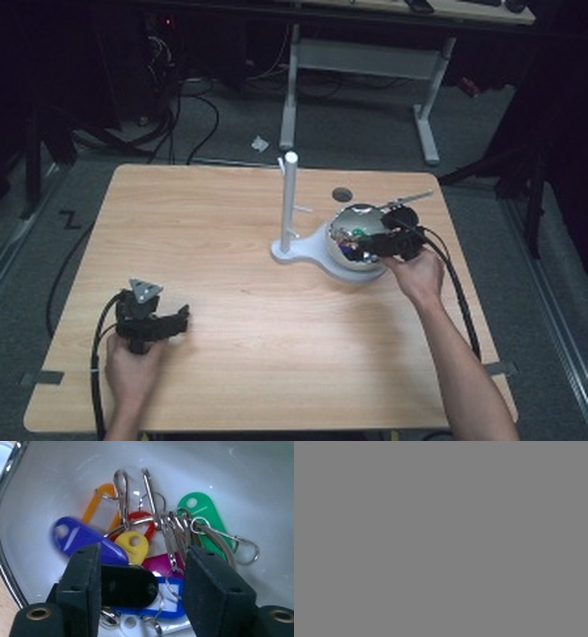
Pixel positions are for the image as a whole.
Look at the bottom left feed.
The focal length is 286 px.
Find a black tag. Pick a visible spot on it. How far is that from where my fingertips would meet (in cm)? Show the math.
Where the fingertips would meet: pixel (141, 575), depth ≈ 11.2 cm
Black tag: pixel (126, 586), depth ≈ 14.4 cm
Forward = object depth - fingertip depth = 14.4 - 11.2 = 3.2 cm
Right of the fingertips ≈ -0.5 cm
Down from the fingertips ≈ 0.7 cm
Straight-line distance = √(forward² + right² + down²) = √(3.2² + (-0.5)² + 0.7²) = 3.3 cm
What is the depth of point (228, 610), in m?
0.073
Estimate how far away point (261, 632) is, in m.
0.066
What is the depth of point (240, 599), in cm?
7.2
